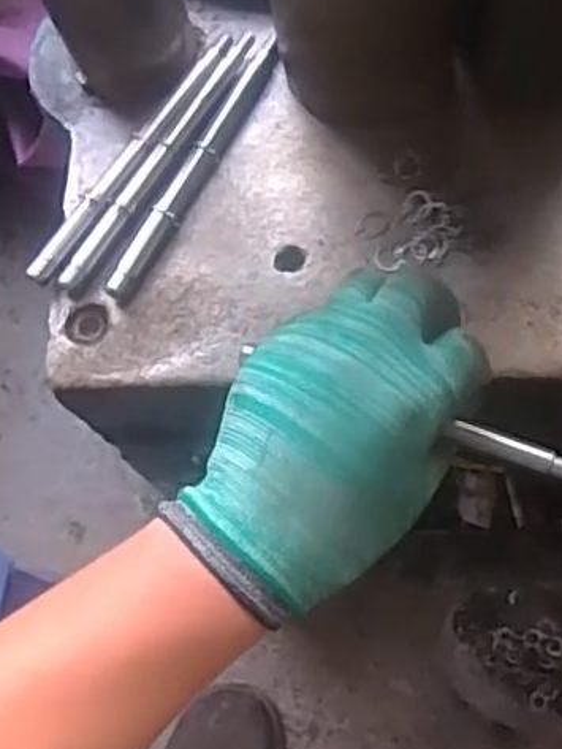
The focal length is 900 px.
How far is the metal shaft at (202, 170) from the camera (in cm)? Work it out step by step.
Opposite edges: (277, 48), (111, 298)
True span ≈ 15.1 cm
Apparent span = √((277 - 111)² + (298 - 48)²) = 300 px
Depth = focal length × true span / apparent span = 900 × 15.1 / 300 = 45.3 cm
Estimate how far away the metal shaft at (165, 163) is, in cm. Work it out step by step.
Opposite edges: (252, 35), (66, 291)
True span ≈ 16.0 cm
Apparent span = √((252 - 66)² + (291 - 35)²) = 316 px
Depth = focal length × true span / apparent span = 900 × 16.0 / 316 = 45.6 cm
